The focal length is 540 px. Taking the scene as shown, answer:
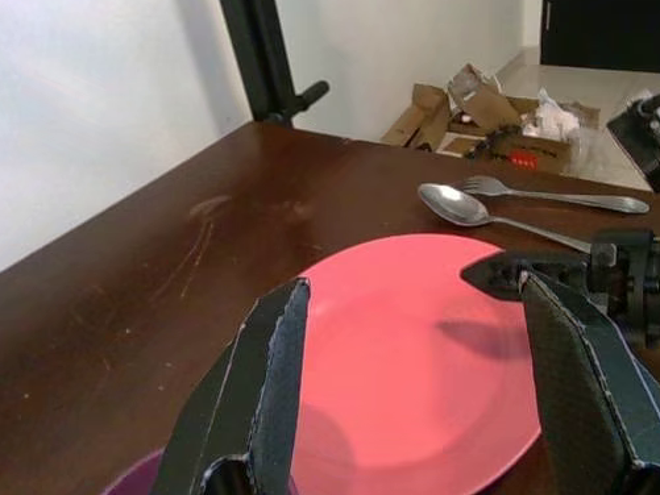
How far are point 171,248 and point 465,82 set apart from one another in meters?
1.134

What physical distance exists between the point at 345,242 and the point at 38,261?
0.310 metres

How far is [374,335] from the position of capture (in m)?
0.374

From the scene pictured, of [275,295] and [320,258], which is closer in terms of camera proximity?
[275,295]

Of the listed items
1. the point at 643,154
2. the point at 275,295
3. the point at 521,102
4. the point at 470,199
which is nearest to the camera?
the point at 275,295

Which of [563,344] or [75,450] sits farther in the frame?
[75,450]

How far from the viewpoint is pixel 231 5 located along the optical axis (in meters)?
0.710

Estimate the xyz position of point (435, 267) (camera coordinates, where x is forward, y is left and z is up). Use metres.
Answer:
(0.394, -0.078, -0.015)

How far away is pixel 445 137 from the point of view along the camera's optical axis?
1421 mm

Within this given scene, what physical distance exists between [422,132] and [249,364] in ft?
4.304

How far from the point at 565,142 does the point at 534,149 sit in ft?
0.258

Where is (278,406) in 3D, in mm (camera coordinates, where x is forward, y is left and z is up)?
(84, 8, -24)

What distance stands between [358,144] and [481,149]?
0.838 meters

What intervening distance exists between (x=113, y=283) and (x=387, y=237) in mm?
249

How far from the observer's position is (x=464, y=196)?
0.466 metres

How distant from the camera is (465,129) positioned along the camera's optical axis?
140.0 centimetres

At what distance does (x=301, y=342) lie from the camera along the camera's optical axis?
0.100 meters

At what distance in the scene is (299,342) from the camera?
99mm

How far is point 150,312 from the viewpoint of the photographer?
0.451 m

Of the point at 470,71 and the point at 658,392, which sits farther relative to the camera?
the point at 470,71

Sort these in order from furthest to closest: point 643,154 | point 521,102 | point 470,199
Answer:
point 521,102 > point 470,199 > point 643,154

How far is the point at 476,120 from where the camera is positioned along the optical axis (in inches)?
54.41

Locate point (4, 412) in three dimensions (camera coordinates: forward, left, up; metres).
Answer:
(0.393, 0.228, -0.116)
